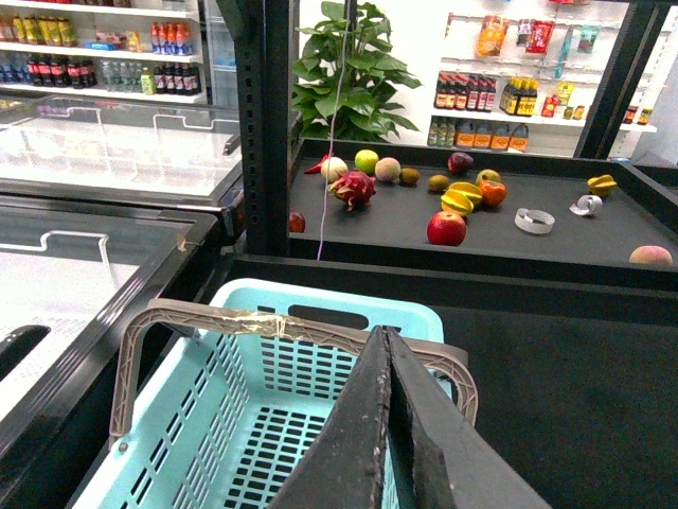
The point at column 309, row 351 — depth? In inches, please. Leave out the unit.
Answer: 23.1
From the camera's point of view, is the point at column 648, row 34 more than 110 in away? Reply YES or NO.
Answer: NO
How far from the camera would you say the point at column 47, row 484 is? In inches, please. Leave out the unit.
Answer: 15.5
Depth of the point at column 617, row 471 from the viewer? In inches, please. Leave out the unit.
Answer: 22.7
